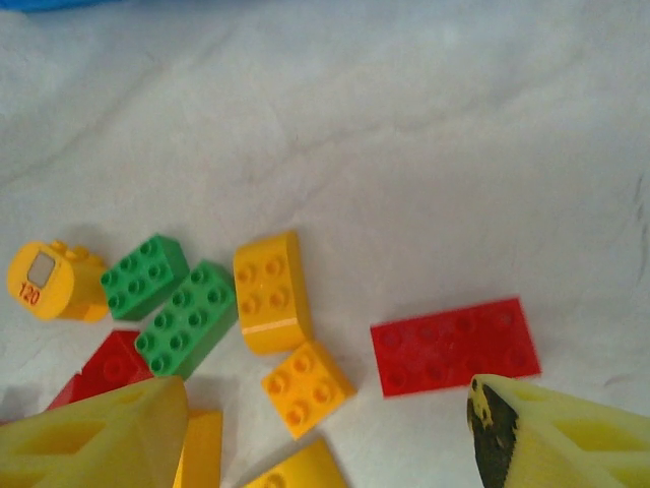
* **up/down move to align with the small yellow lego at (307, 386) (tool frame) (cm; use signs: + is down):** 6.6
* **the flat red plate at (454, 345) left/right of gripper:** right
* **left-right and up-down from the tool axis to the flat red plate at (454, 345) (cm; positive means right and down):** 5.3, 3.6
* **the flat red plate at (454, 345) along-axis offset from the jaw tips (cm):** 6.1
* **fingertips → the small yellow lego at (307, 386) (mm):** 95
